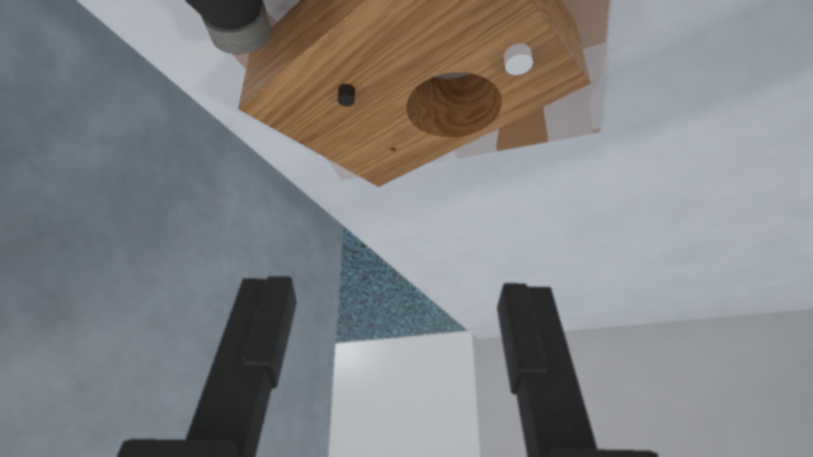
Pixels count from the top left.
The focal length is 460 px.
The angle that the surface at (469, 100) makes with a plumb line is 0 degrees.
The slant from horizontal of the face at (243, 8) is 42 degrees.
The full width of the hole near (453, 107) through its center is 2.0 inches.
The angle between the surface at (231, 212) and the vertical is 0 degrees.
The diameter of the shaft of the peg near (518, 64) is 0.5 inches.
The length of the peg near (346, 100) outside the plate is 0.3 inches.
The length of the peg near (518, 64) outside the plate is 0.3 inches.
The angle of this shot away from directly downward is 64 degrees.
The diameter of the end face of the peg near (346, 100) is 0.3 inches.
